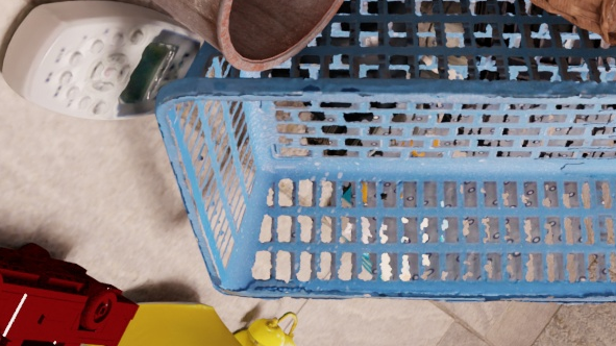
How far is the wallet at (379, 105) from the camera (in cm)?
77.6
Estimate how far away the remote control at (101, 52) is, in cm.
48.0
